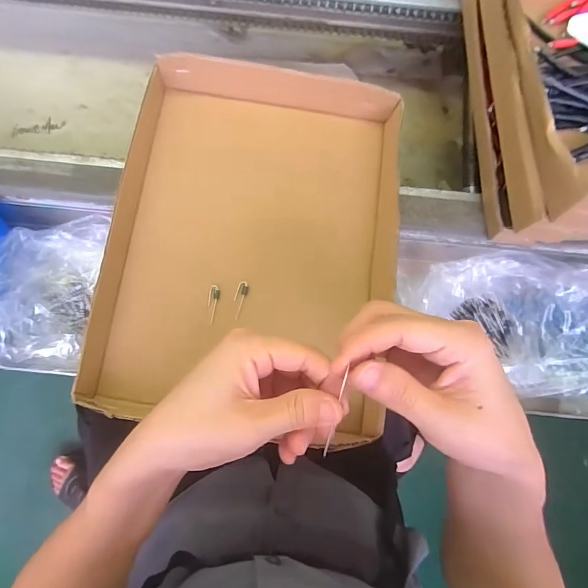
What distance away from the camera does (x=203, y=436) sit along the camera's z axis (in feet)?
0.67

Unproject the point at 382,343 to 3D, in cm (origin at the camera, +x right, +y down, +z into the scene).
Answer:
(4.3, 2.5, 20.9)

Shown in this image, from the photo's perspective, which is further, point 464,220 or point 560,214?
point 464,220

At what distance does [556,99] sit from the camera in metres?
0.34

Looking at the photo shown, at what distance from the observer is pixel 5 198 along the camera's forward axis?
1.162 feet

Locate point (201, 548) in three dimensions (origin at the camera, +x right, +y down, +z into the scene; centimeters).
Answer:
(-8.8, 23.8, 36.3)

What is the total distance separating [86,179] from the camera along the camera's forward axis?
1.203 feet

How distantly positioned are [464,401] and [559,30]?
34.7 centimetres

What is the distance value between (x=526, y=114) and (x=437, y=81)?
0.26 metres

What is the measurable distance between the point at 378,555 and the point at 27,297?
42.7 cm

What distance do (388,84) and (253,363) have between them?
1.538 feet

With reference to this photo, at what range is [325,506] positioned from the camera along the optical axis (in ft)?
1.36

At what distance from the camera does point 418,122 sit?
539 millimetres

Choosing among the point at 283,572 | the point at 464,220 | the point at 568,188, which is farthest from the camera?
the point at 464,220

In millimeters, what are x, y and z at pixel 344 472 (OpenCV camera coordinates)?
(67, 251, 569)

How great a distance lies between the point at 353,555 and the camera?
38.0cm

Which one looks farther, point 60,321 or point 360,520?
point 360,520

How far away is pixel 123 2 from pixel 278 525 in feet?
1.86

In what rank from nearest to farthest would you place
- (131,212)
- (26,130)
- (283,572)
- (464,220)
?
(283,572) → (131,212) → (464,220) → (26,130)

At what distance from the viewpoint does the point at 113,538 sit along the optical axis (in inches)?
9.06

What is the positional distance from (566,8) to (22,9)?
606 mm

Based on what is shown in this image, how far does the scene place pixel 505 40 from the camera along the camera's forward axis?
0.36 metres

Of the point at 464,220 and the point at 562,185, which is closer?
the point at 562,185
